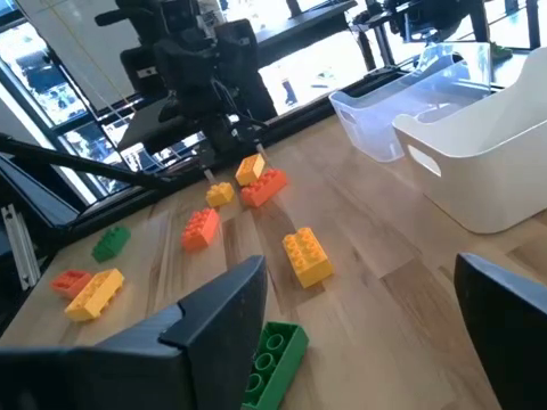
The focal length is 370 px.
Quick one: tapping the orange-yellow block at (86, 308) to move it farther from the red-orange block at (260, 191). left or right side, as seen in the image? right
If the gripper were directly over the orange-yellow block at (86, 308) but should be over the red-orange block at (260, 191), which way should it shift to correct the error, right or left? right
